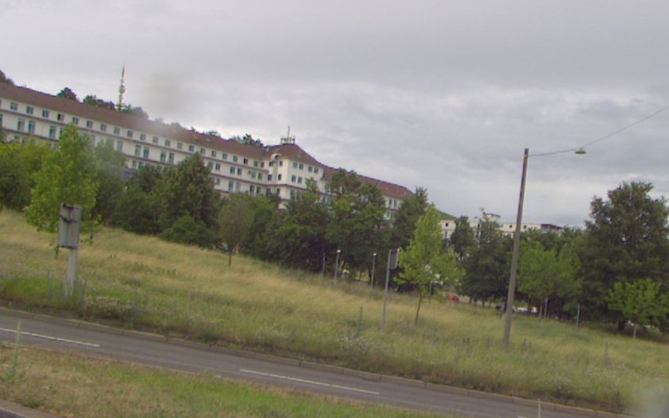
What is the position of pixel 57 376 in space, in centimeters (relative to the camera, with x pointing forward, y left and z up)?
(1038, 359, -210)

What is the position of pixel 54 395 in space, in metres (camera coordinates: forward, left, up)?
(8.56, 3.00, -1.94)

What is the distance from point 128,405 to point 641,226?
239 ft

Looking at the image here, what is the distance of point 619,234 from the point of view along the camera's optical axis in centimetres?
7408

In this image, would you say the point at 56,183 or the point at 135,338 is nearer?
the point at 135,338

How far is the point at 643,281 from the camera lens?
6828cm

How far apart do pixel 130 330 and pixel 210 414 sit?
12611 mm

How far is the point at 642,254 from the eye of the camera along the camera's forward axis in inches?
2891

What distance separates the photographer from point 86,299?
21313 mm

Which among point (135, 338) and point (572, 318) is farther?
point (572, 318)

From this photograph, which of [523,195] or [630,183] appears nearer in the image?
[523,195]

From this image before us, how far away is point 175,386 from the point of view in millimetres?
11197

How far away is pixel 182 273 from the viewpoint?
53.3 meters

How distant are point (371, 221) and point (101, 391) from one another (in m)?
70.8

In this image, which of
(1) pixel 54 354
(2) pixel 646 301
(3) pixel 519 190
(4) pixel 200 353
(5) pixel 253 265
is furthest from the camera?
(5) pixel 253 265

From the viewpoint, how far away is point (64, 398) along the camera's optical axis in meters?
8.35

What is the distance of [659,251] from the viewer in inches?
2872

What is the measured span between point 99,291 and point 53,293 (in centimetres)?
130

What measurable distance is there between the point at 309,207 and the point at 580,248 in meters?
27.4

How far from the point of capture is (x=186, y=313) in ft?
70.3

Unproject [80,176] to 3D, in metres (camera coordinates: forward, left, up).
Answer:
(45.43, 13.98, 1.60)

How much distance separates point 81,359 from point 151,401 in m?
4.57

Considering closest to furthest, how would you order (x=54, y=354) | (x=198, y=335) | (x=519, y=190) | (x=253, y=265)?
(x=54, y=354)
(x=198, y=335)
(x=519, y=190)
(x=253, y=265)
